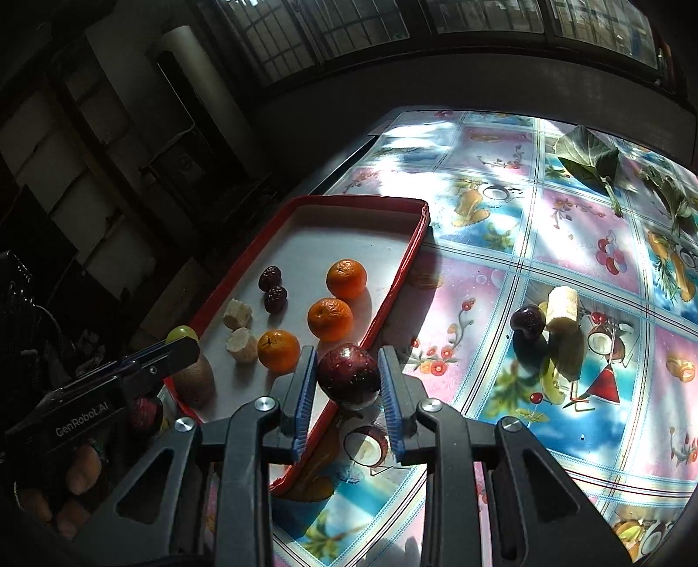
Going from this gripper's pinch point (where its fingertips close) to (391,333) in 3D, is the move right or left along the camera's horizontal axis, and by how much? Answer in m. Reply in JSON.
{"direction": "right", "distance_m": 0.036}

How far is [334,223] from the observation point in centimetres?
33.0

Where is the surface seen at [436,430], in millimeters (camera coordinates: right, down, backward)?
(27, 42, -68)

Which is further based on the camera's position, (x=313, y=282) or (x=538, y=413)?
(x=313, y=282)

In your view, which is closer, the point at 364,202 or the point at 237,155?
the point at 364,202

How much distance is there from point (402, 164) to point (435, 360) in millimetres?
310

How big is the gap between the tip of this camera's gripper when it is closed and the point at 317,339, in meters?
0.108

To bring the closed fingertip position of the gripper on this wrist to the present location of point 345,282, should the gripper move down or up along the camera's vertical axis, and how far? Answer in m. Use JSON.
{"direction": "up", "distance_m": 0.040}

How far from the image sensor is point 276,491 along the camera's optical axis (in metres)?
0.138

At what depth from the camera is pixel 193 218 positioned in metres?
1.391

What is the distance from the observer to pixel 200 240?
61.90 inches

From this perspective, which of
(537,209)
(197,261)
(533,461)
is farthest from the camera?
(197,261)

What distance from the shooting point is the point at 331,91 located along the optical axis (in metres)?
1.222

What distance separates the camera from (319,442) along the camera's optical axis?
0.580 feet

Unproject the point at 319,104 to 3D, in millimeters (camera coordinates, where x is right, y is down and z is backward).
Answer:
(-153, -1090, -1322)

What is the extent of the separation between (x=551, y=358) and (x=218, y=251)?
1807mm

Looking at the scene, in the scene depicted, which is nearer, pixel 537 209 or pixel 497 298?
pixel 497 298

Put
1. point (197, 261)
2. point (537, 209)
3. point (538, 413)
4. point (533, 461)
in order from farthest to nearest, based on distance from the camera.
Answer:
1. point (197, 261)
2. point (537, 209)
3. point (538, 413)
4. point (533, 461)

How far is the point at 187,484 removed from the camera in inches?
1.74

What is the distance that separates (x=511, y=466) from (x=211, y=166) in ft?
5.999

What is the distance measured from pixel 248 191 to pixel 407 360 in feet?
4.605

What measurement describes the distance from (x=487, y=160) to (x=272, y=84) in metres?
1.790

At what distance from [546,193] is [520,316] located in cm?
19.3

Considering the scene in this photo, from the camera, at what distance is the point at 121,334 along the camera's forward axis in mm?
1310

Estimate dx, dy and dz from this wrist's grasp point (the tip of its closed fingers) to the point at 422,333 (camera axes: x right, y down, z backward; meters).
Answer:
(0.059, 0.000, -0.075)

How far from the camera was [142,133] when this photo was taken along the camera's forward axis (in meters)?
1.146

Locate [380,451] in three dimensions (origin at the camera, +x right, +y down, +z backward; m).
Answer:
(0.024, 0.112, -0.159)
